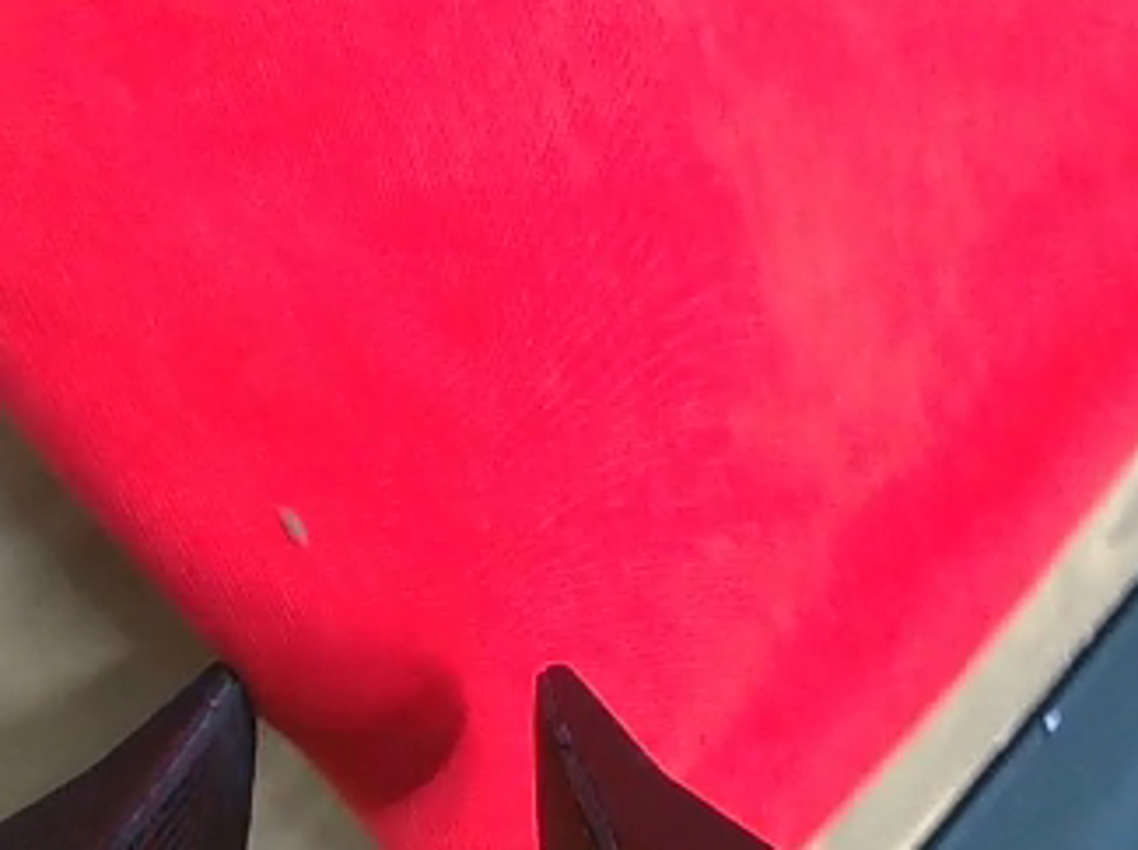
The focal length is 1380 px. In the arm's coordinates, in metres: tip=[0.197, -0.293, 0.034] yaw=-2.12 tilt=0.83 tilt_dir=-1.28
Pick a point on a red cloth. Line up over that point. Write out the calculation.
Red cloth: pixel (611, 173)
Going straight down, the gripper lands at: (335, 668)
Error right in the picture ≈ 0.042 m
Error up in the picture ≈ 0.054 m
Picture right, in the arm's axes = (cos(yaw), sin(yaw)) = (cos(-2.12), sin(-2.12)) = (-0.522, -0.853)
Picture up, in the arm's axes = (-sin(yaw), cos(yaw)) = (0.853, -0.522)
Move = error right × picture right + error up × picture up = 0.042 × (-0.522, -0.853) + 0.054 × (0.853, -0.522) = (0.024, -0.064) m
New position = tip + move = (0.197, -0.293) + (0.024, -0.064) = (0.221, -0.357) m
Length of the move = √(0.024² + (-0.064)²) = 0.068 m
Already lined up (within 0.02 m)? 0.068 ≥ 0.02, so no
